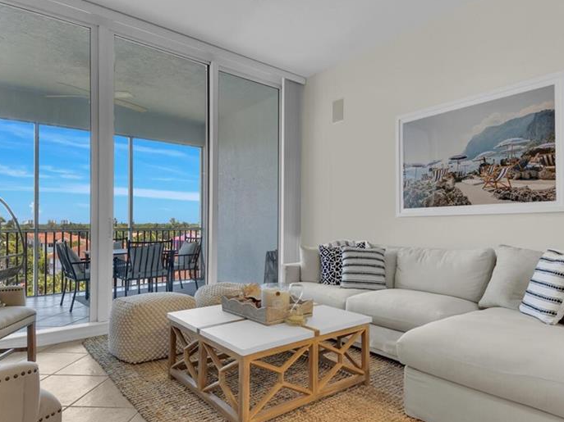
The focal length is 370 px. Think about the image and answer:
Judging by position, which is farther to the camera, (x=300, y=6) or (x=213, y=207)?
(x=213, y=207)

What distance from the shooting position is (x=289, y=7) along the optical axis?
3.28 meters

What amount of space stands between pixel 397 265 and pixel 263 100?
2.73 meters

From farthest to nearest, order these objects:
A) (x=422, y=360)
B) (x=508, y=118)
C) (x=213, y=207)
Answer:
(x=213, y=207), (x=508, y=118), (x=422, y=360)

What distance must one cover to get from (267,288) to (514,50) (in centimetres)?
267

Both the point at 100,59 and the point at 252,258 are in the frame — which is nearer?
the point at 100,59

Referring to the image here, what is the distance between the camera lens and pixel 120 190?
3.60 m

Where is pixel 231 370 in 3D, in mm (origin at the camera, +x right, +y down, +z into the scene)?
(-312, 994, 2265)

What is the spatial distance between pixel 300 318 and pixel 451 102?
2.44 metres

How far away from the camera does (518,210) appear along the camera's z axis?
2.78 m

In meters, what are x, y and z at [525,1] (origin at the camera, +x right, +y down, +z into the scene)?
(1.88, -1.62, 2.81)

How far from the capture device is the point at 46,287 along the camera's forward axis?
3586 mm

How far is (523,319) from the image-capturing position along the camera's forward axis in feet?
6.28

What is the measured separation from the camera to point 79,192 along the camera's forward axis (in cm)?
342

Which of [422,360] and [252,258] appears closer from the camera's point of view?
[422,360]

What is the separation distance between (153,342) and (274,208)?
2.51 meters

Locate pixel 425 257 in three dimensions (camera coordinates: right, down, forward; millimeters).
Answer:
(1230, 401, 3078)

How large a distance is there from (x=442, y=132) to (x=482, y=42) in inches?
30.5

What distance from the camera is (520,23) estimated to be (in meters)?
2.83

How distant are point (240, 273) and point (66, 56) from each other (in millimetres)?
2783

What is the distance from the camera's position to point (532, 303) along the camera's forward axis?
1.99 meters

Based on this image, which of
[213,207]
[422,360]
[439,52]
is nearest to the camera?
[422,360]

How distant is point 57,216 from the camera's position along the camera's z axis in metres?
3.45
